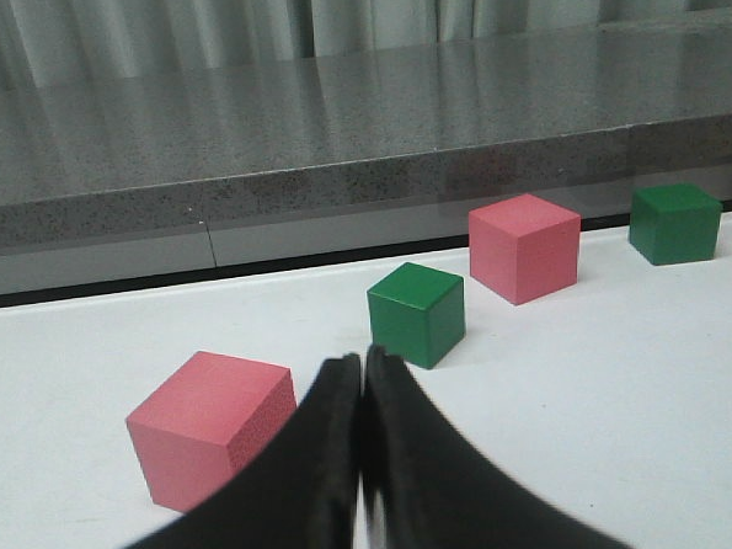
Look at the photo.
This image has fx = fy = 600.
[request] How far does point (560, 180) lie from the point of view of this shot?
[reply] 53.4 centimeters.
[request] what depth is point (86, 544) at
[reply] 31.4 centimeters.
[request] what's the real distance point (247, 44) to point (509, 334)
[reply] 87.0 centimeters.
